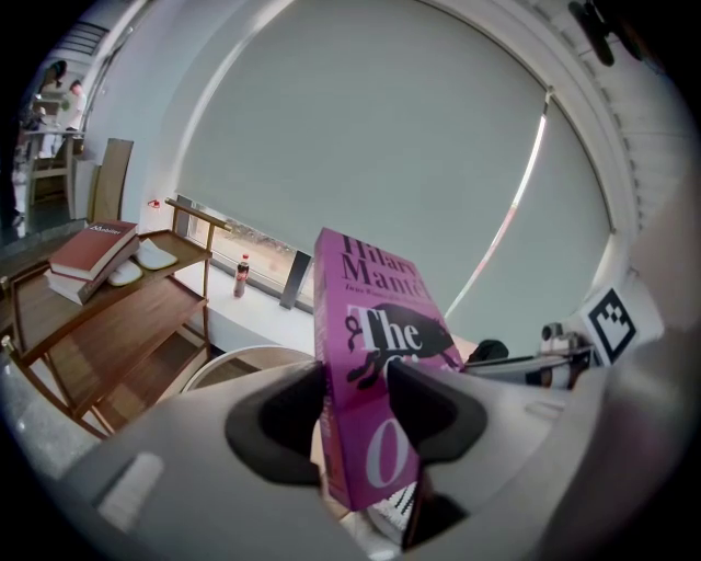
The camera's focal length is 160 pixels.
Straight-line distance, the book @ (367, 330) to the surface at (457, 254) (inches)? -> It's about 32.2 inches.
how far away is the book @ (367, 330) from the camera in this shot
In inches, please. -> The depth is 4.4 inches.
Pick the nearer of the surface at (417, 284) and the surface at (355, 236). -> That would be the surface at (417, 284).
